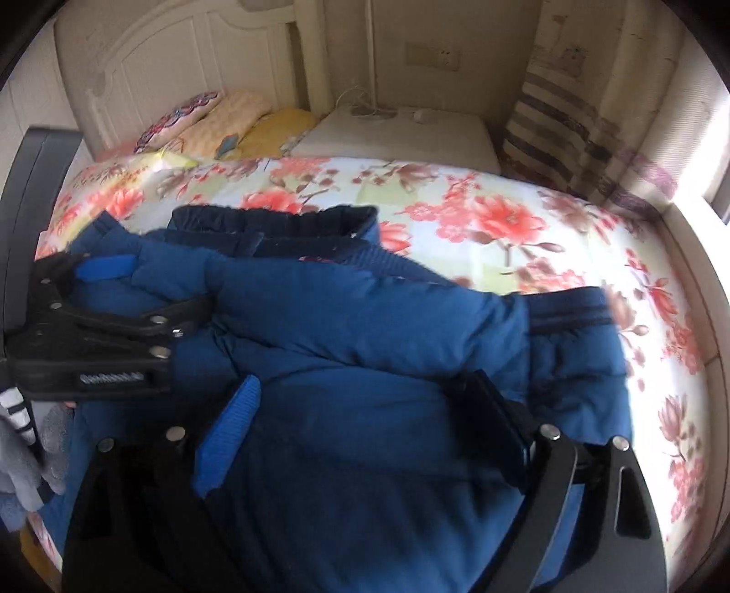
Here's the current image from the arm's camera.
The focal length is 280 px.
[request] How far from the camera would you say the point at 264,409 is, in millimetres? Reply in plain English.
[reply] The point at 264,409 lies at roughly 107 mm from the camera.
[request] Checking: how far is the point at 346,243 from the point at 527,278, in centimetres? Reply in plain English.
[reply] Measured in 3D, the distance from the point at 346,243 to the point at 527,278 is 14.8 cm.
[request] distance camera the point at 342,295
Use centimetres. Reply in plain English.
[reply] Looking through the camera, the point at 342,295 is about 12.4 cm away.
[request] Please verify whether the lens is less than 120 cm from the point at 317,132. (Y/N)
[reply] Y
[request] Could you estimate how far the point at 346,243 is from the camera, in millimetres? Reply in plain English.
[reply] The depth of the point at 346,243 is 162 mm.
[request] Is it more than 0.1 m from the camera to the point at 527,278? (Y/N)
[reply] Y
